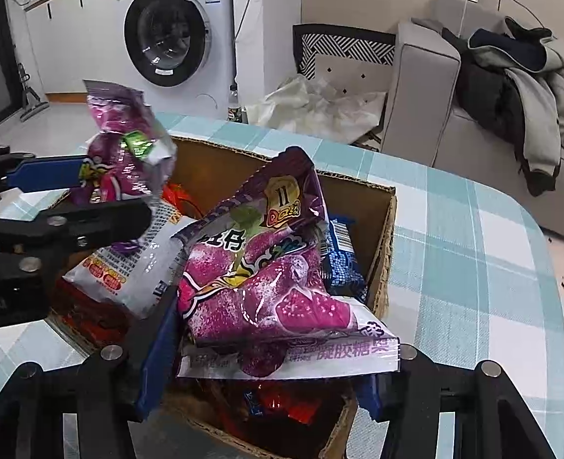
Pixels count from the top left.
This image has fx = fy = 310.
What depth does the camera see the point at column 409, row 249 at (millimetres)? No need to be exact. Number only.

278

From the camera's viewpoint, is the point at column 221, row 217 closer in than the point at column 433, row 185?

yep

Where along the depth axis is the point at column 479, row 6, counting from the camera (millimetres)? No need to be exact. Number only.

917

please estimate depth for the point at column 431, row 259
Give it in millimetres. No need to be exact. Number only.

269

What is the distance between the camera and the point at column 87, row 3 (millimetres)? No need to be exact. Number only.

1105

